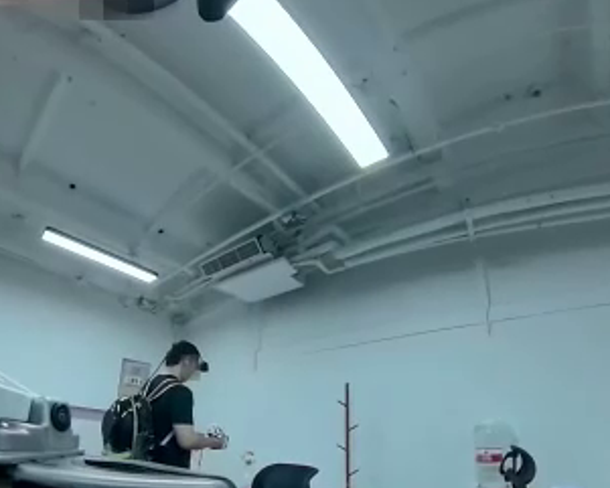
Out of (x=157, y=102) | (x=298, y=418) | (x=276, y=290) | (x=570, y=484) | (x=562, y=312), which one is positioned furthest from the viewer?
(x=276, y=290)

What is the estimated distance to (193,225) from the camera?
11.338 feet

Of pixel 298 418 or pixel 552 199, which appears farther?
pixel 298 418

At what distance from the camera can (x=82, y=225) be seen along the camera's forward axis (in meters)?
3.022

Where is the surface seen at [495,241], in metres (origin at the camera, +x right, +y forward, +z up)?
(1.610, 2.418, 0.110)

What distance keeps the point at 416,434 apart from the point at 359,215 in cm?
203.3

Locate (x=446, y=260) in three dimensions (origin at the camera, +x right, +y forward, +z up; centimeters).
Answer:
(124.9, 260.6, -8.9)

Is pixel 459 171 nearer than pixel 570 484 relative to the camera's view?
No

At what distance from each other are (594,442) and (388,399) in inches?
63.65

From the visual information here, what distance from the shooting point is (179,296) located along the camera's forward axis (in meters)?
3.933

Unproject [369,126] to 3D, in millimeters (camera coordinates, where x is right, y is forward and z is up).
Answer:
(330, 1697, 642)

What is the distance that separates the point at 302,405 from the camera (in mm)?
2680

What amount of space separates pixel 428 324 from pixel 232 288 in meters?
2.121

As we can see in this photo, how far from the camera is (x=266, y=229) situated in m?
3.249

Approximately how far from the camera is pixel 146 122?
2.505m

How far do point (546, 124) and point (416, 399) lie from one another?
2535 millimetres

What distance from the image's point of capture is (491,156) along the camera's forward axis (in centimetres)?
237.5

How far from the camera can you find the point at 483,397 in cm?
179.5

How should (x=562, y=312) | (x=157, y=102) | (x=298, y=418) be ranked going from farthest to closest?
(x=298, y=418), (x=157, y=102), (x=562, y=312)

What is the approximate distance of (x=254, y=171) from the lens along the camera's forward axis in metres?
2.887

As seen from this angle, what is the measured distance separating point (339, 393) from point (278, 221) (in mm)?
1682

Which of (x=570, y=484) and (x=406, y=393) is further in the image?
(x=406, y=393)

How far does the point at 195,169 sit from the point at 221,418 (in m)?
2.764
